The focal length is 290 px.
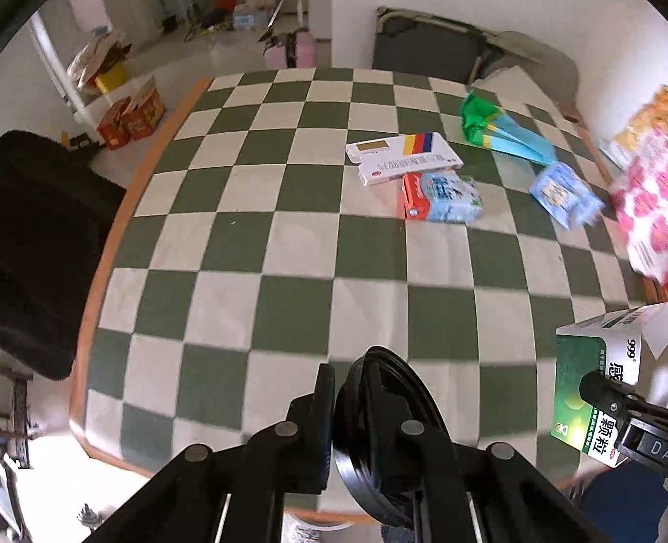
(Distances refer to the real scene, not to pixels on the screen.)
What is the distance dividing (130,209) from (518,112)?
27.25 inches

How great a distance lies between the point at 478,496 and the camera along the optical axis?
0.052 m

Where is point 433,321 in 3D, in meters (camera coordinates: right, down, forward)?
(0.095, 0.046, 0.262)

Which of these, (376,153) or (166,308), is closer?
(166,308)

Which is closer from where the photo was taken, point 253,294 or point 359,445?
point 359,445

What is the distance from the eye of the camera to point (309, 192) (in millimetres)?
330

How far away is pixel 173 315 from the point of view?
27.0 cm

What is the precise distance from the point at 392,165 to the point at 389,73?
0.932ft

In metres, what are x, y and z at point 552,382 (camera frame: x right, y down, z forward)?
(0.234, 0.113, 0.228)

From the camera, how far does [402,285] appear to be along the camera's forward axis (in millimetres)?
278

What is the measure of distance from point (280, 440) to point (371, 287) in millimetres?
219

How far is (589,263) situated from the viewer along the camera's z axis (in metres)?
0.286

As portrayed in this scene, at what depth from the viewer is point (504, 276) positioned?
28.1cm

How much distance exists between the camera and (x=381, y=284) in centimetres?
27.9

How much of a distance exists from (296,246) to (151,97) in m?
2.009

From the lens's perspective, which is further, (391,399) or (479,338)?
(479,338)

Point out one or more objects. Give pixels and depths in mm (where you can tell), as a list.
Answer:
- black cup lid [351, 426]: 90 mm
- blurred pink-flowered bag [667, 209]

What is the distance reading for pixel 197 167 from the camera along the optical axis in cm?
35.9
